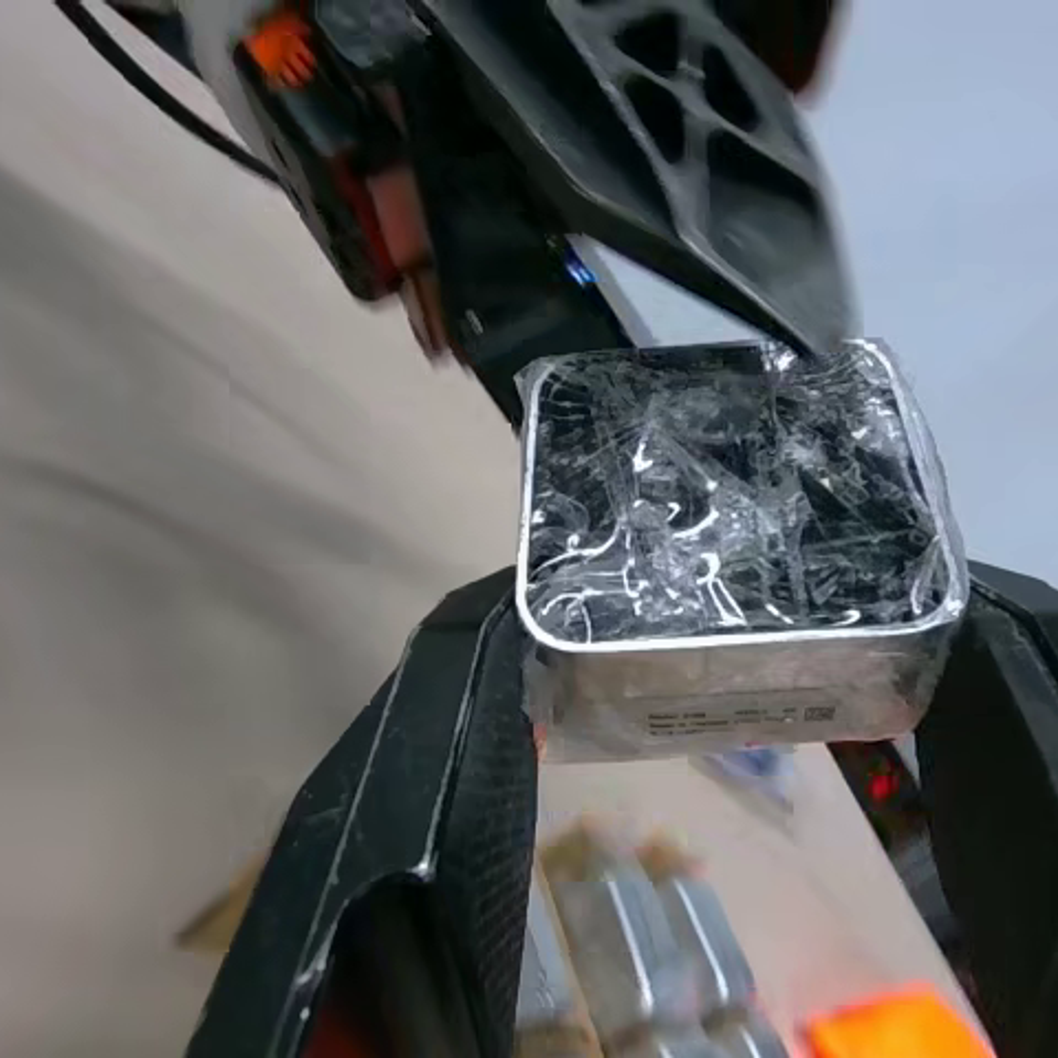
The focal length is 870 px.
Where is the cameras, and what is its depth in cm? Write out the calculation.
Position in the image: (721, 541)
Edge pixels: (518, 564), (957, 526)
Apparent span = √((957 − 518)² + (564 − 526)²) = 441 px
Physical span ≈ 4.4 cm
Distance from the camera = focal length × physical span / apparent span = 870 × 4.4 / 441 = 8.7 cm
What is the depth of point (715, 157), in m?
0.09
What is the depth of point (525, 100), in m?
0.09
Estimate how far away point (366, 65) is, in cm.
11.1
